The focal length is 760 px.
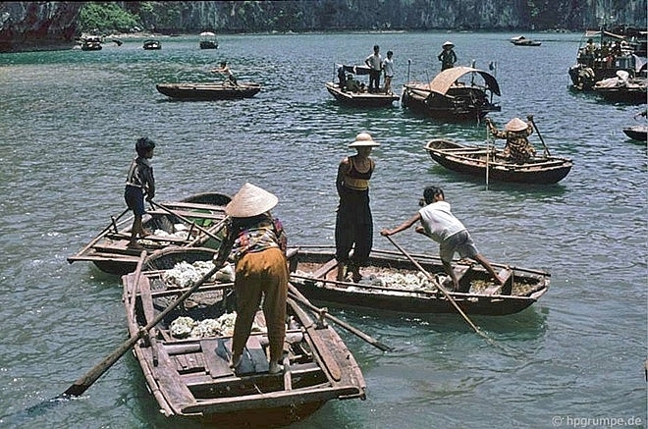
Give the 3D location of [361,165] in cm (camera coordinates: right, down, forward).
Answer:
(54, -70, 1081)

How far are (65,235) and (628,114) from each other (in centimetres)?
2755

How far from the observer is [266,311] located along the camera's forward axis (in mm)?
7664

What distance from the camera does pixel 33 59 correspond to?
244ft

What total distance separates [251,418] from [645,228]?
37.5 ft

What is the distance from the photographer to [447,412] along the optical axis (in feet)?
29.0

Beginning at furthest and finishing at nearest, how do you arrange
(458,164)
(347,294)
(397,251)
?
(458,164)
(397,251)
(347,294)

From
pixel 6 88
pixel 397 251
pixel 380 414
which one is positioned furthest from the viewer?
pixel 6 88

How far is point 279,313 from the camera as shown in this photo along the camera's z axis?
7695mm

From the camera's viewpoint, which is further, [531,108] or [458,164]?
[531,108]

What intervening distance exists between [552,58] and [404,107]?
49480mm

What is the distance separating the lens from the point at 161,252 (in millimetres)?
11734

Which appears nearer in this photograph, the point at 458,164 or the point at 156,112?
the point at 458,164

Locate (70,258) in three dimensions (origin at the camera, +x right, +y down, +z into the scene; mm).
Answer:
(-4041, 704, 12102)

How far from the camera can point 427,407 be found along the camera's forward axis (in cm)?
893

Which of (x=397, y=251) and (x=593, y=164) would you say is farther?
(x=593, y=164)

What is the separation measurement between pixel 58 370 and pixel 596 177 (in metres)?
16.0

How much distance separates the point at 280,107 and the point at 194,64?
3188cm

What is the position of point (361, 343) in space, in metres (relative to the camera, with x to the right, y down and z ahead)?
(0.52, 1.78, 10.52)

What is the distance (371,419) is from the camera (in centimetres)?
863

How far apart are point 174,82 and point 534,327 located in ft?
139

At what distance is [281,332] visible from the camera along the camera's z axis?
7797 millimetres

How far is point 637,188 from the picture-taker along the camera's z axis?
19.6 metres
